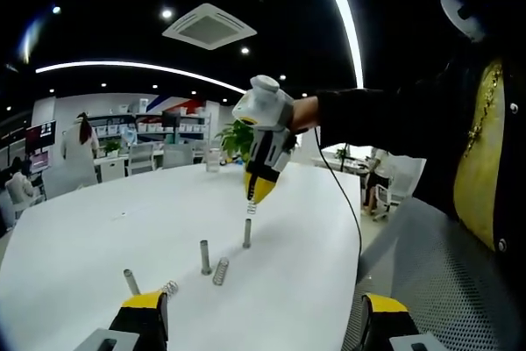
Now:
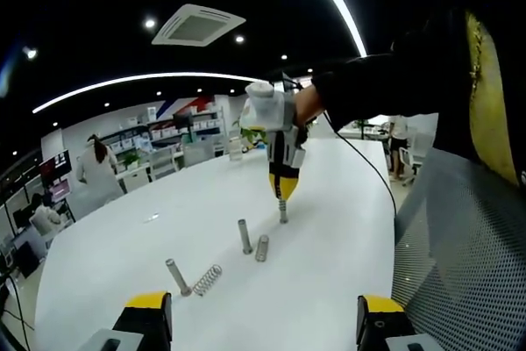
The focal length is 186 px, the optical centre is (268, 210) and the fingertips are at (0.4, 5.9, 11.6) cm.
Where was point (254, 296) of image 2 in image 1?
[207, 319]
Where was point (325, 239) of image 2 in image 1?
[285, 271]
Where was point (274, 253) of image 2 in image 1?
[233, 278]
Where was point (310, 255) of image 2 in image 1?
[268, 286]
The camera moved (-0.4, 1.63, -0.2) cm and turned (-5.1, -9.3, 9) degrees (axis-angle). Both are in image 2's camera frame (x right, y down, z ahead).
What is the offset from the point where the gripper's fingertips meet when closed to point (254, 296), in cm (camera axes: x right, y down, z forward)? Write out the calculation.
Same point in image 1: (207, 319)
Lens distortion: too large to triangulate
Depth by eye ≈ 21.4 cm
Right of the camera ≈ -1.7 cm
Down from the camera ≈ 10.6 cm
From the fingertips = (right, down, depth) − fingertips = (-1.7, 10.6, 21.4) − (0.4, 5.9, 11.6) = (-2.1, 4.7, 9.8) cm
Is that point where the fingertips would close? no
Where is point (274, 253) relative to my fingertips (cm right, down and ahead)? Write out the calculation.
Same point in image 1: (233, 278)
Lens distortion: small
With the camera's turn undone = (233, 278) rotated by (5.1, 9.3, -9) degrees = (273, 261)
Parallax in y = 261 − 253 = 8 px, too small to triangulate
Depth by eye ≈ 28.7 cm
Right of the camera = (x − centre x) × depth / focal length = (274 − 268) × 28.7 / 186 = 0.9 cm
Down from the camera = (y − centre y) × depth / focal length = (253 − 210) × 28.7 / 186 = 6.6 cm
From the fingertips = (right, down, depth) − fingertips = (0.9, 6.6, 28.7) − (0.4, 5.9, 11.6) = (0.5, 0.7, 17.1) cm
Is that point where the fingertips would close? no
